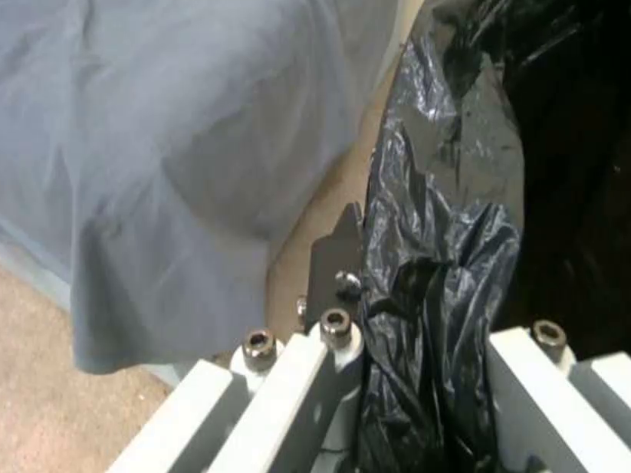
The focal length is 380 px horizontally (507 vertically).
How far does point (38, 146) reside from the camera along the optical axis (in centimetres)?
29.0

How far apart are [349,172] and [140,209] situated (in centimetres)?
44.8

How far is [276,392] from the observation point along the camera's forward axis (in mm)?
81

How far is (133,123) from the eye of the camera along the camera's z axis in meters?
0.29

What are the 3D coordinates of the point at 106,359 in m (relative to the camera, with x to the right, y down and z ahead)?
(-0.180, 0.080, 0.329)

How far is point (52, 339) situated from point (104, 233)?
0.37 m

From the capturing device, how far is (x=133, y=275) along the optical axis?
1.002 ft

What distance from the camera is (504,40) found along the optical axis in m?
0.14

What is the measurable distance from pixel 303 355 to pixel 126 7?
43.3 cm

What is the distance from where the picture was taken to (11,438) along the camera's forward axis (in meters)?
0.48

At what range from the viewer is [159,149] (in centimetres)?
28.9

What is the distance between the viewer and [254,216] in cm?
39.1

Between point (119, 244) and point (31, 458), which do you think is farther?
point (31, 458)

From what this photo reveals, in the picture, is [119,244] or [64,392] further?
[64,392]

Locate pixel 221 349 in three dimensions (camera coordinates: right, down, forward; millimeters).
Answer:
(-91, 82, 368)

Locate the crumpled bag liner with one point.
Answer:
(449, 188)
